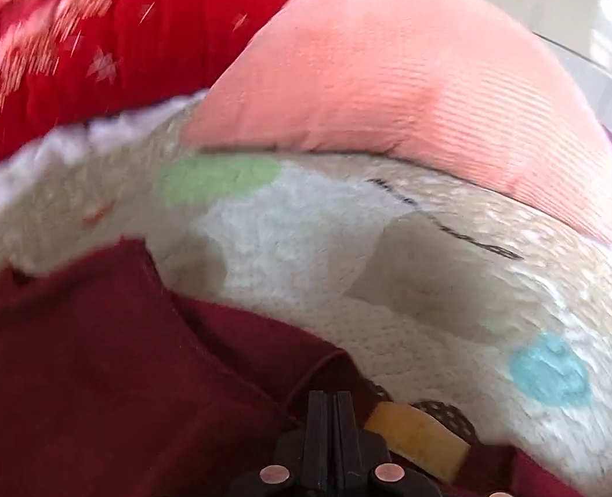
What's the camera's distance to the surface at (325, 118) in centimeters? Answer in JSON.
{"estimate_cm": 25.7}

Checking: how far is the surface at (316, 330) from my camera right now in centimeters? Answer in JSON.
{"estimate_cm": 15.9}

Range to the surface at (355, 158) in centimeters? Answer in JSON.
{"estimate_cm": 28.0}

Which of the surface at (159, 127) and the surface at (207, 57) is at the front, depth-wise? Answer in JSON.
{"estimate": "surface at (159, 127)"}

What depth does the camera see the surface at (241, 119) at in centimeters? Answer in JSON.
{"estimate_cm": 26.4}

The surface at (350, 60) — depth in centimeters? Answer in JSON.
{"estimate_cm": 24.1}

